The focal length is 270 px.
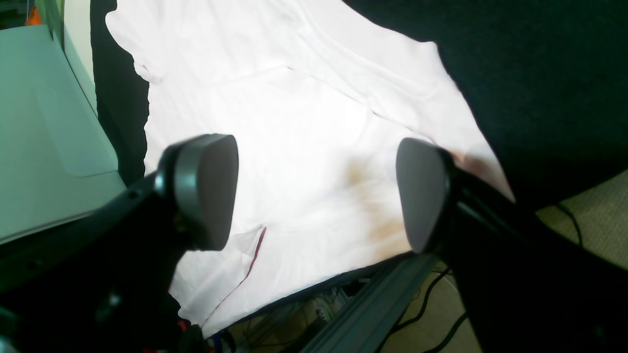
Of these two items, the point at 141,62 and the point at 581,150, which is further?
the point at 141,62

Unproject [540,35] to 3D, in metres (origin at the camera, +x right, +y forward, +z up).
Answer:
(0.101, 0.119, 0.063)

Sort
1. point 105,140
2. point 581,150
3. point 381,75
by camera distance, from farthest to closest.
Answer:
point 105,140 > point 381,75 > point 581,150

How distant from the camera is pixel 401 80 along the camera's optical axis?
0.533ft

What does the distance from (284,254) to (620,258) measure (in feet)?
2.654

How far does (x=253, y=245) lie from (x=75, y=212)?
57.8cm

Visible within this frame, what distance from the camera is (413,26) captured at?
0.497 ft

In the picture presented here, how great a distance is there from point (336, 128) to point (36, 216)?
0.766 m

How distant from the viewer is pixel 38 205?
61.0 cm

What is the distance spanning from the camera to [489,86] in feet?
0.447

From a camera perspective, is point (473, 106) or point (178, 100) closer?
point (473, 106)

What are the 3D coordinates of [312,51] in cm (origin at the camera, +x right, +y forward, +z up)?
(-0.2, 20.0, 9.3)

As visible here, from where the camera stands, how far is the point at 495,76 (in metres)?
0.134

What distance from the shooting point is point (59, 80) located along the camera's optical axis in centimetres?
79.6

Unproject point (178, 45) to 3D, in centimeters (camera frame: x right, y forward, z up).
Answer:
(-16.6, 32.6, 15.9)

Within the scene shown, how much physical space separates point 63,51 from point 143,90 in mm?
702

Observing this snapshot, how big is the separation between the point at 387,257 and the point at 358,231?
0.029 meters

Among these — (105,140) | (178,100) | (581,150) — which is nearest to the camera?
(581,150)

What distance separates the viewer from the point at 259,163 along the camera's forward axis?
279mm

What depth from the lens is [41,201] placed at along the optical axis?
61.8 cm

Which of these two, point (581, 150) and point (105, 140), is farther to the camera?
point (105, 140)

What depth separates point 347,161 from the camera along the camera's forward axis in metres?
0.205

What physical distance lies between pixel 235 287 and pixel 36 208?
566 mm
